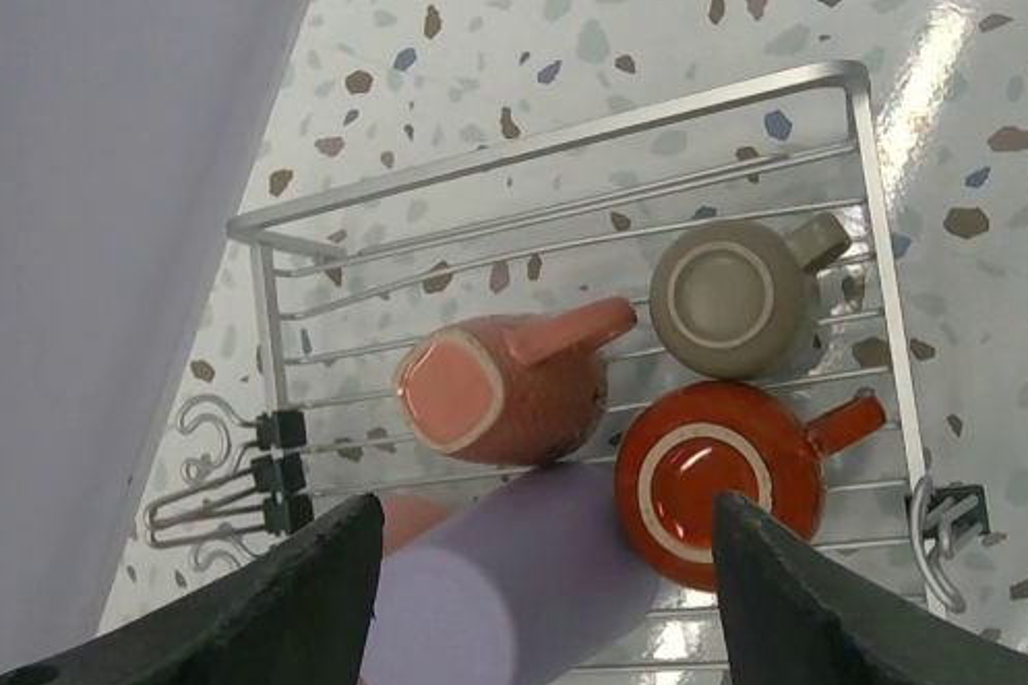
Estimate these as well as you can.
Input: With the gripper camera view in mind, would the beige cup seen at (733, 296) be narrower than 1 inch? (Y/N)
Output: N
Input: how far and which way, in camera directions (left/right, up/down, forward/back), is the beige cup seen at (733, 296) from the lavender tumbler seen at (526, 582)?
Output: Right by 2.9 inches; up by 3.7 inches; forward by 1.6 inches
